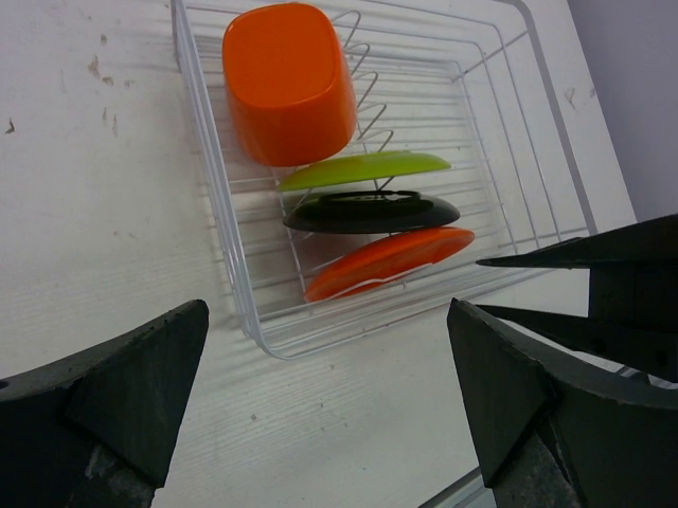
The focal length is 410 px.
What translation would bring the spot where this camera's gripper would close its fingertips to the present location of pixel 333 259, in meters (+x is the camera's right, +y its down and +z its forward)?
(-0.005, -0.022, 0.273)

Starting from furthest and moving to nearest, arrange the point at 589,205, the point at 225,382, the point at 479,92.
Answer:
the point at 589,205, the point at 479,92, the point at 225,382

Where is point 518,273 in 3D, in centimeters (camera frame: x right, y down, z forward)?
(23.7, 2.2, 56.6)

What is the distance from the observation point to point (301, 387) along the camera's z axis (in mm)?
382

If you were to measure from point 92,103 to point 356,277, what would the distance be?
26.3cm

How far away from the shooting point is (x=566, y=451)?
0.066 meters

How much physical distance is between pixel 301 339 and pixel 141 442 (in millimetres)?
289

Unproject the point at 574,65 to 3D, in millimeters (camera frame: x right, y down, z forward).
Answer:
(420, -354, 750)

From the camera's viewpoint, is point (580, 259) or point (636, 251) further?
point (580, 259)

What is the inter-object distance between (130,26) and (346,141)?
22.2cm

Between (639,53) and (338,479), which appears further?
(639,53)

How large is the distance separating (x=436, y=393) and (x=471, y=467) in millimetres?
96

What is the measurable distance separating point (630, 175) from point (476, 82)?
1.266 ft

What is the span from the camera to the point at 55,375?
0.084 meters

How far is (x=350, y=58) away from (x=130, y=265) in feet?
1.119

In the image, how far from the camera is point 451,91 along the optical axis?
22.47 inches

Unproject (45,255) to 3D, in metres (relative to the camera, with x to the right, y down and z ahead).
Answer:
(-0.224, -0.001, 0.304)

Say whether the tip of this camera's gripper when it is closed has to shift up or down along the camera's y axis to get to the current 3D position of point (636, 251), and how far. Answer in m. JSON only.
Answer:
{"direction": "up", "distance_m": 0.028}

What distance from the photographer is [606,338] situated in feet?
0.734

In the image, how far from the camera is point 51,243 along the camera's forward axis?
307 millimetres

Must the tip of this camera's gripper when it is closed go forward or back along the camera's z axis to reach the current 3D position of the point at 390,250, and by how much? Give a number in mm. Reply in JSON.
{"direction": "forward", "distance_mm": 155}

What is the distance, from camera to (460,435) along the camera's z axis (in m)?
0.464

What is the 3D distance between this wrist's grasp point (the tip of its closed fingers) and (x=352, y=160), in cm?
19.4

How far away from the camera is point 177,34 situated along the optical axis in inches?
14.57

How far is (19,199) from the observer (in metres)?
0.303

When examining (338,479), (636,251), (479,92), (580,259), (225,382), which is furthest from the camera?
(479,92)

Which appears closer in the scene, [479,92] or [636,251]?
[636,251]
